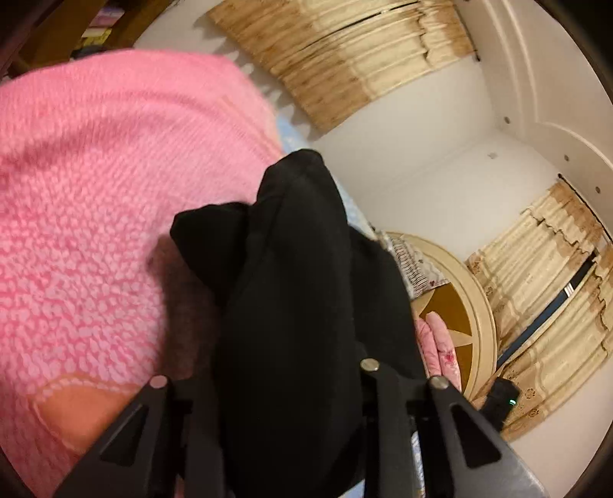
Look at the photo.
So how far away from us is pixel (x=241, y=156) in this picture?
11.9 in

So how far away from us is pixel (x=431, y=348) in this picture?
36.4 in

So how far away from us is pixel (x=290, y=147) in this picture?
25.5 in

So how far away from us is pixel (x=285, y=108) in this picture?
62.9 in

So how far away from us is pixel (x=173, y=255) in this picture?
5.4 in

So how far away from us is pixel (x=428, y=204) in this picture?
74.0 in

